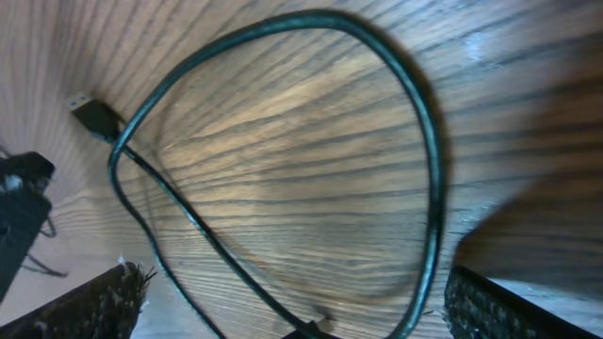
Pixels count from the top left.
how much behind the spot at pixel 525,165 is the spot at pixel 248,245
Measure in cm.
The spot at pixel 248,245 sits deeper in the scene than the spot at pixel 525,165, by 8.9 cm.
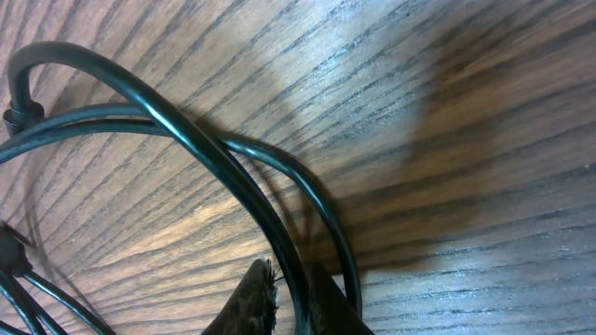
how much behind the spot at pixel 556,288 is the spot at pixel 35,319
Measure in cm.
The spot at pixel 35,319 sits deeper in the scene than the spot at pixel 556,288, by 9.7 cm.
